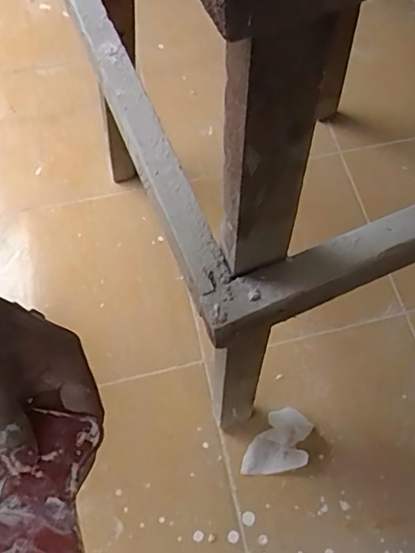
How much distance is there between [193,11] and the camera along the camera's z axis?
3.866 feet

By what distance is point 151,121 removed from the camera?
1.853ft

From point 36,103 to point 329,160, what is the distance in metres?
0.671

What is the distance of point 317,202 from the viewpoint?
123.8cm

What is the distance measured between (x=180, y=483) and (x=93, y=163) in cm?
66.1

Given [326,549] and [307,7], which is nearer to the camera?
[307,7]

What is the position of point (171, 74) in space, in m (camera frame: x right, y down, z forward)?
(-0.083, -0.488, 1.246)

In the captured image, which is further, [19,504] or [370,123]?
[370,123]

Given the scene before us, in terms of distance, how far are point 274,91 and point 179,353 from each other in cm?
70.3

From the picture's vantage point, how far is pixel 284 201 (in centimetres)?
41.8

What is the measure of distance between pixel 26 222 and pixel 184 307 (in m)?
0.385

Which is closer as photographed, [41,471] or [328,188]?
[41,471]

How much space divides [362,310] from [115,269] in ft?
1.617

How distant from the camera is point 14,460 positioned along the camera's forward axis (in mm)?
290

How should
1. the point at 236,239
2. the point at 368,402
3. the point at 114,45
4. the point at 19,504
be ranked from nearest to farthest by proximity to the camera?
the point at 19,504, the point at 236,239, the point at 114,45, the point at 368,402

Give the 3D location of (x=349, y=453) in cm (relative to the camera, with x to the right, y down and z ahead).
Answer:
(24.8, 30.6, 87.1)

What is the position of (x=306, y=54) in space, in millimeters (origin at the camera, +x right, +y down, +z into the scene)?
(57, -126, 285)

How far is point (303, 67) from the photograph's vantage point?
0.979 feet

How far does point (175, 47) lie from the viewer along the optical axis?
1.225 m

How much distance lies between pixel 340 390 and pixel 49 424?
71.0 cm

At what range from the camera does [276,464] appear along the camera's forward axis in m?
0.854

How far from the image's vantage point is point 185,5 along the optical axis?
1195mm

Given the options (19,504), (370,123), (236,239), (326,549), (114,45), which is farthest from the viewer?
(370,123)
